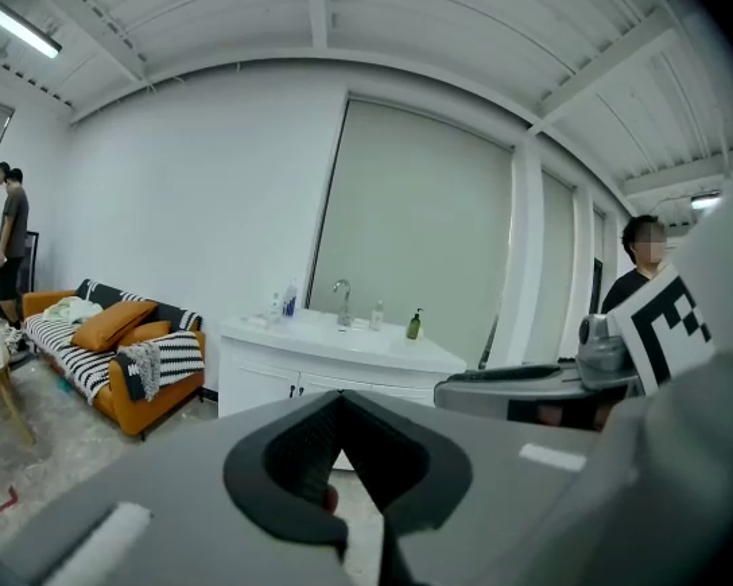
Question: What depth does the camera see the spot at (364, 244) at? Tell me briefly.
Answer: The camera is separated from the spot at (364, 244) by 1.40 m.

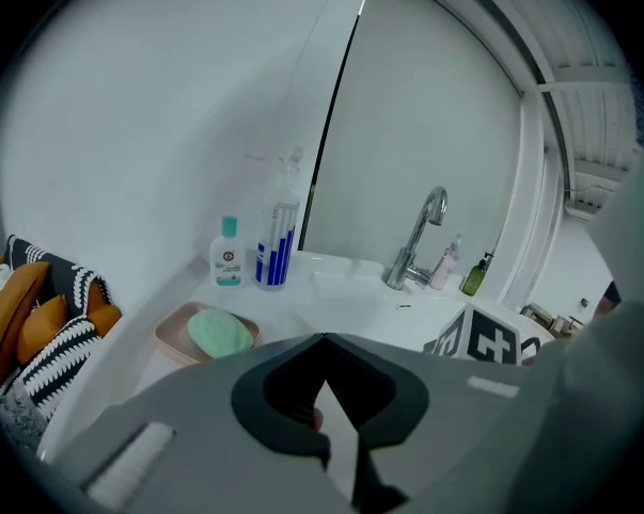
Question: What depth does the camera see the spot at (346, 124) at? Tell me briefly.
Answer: The camera is separated from the spot at (346, 124) by 0.43 m.

